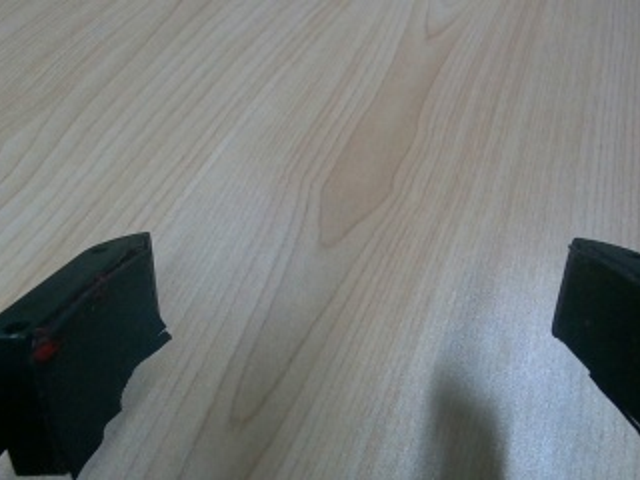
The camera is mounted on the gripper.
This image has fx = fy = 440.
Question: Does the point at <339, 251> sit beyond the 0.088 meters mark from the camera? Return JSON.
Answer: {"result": true}

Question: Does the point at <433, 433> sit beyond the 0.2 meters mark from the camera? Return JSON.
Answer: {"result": false}

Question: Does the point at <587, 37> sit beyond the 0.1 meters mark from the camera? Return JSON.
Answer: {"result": true}

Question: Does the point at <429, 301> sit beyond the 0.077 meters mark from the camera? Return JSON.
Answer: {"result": true}

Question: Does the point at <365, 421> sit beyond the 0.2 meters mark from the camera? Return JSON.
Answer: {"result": false}

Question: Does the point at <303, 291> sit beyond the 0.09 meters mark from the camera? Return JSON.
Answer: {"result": true}

